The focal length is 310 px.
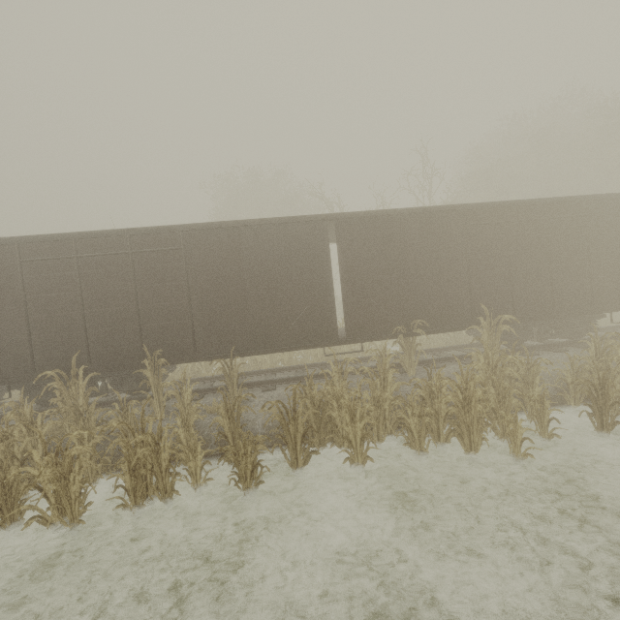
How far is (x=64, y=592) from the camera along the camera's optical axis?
417 centimetres

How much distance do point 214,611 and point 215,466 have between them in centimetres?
308

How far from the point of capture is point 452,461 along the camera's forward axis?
6.19 metres

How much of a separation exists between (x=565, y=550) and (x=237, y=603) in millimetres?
4176

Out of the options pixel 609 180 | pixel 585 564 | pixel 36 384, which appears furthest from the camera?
pixel 609 180

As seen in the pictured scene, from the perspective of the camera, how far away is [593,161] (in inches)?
776

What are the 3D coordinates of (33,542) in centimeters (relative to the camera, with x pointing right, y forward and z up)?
(-462, 518, -388)

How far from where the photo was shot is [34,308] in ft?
25.8

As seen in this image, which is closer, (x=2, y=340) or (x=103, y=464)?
(x=103, y=464)

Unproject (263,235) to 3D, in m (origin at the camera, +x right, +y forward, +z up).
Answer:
(-1.25, 8.44, 2.02)

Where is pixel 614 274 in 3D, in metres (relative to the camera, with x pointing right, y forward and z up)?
(9.52, 9.69, 1.10)

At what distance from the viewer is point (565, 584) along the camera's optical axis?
3.55m

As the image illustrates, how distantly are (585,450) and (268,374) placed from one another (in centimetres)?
825

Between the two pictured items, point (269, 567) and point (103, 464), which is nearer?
point (269, 567)

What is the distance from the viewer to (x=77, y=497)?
4.94 meters

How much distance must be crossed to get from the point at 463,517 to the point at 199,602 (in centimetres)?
383

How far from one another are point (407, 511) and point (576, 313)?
8.69 metres

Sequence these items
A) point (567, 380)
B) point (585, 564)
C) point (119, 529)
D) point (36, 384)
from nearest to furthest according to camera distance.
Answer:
point (585, 564) → point (119, 529) → point (567, 380) → point (36, 384)

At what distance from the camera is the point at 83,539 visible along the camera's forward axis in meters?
5.13

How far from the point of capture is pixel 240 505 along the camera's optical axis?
557cm

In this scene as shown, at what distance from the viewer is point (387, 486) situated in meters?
5.64

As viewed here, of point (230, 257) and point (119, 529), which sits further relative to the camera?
point (230, 257)

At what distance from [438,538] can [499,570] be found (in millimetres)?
772
